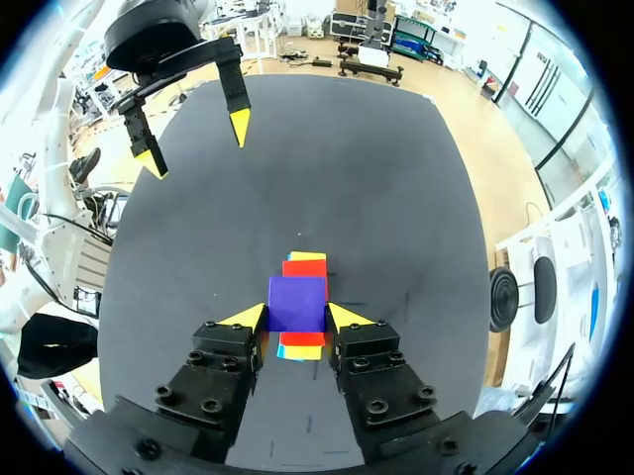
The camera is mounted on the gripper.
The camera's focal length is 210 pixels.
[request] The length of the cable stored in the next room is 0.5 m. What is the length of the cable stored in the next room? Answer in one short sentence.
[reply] The cable stored in the next room is 0.5 m long.
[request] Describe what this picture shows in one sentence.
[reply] A gripper with yellow-tipped fingers is at a stack of coloured blocks on a dark table, with another gripper nearby and a cluttered lab-like room around it.
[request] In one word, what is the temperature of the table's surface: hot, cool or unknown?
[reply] Unknown
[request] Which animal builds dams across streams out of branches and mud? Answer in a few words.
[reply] The beaver
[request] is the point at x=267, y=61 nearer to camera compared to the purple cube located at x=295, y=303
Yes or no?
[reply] no
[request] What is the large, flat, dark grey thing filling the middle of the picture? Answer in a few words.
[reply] A tabletop
